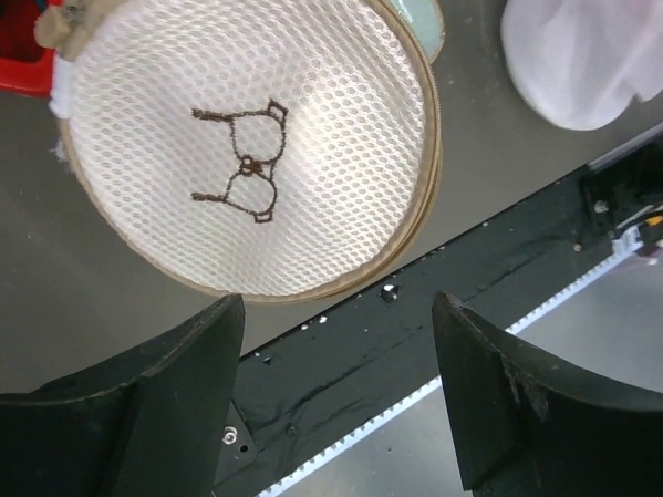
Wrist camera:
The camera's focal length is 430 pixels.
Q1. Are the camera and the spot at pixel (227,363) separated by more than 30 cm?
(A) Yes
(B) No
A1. B

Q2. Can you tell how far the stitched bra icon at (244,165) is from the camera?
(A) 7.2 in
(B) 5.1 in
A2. A

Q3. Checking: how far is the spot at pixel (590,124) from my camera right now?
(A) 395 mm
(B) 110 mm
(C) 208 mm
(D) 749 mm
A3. A

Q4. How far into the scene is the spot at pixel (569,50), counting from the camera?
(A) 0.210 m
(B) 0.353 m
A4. B

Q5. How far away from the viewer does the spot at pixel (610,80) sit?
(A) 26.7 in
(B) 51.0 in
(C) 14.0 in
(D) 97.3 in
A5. C

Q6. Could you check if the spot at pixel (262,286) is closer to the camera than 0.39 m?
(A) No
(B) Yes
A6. B

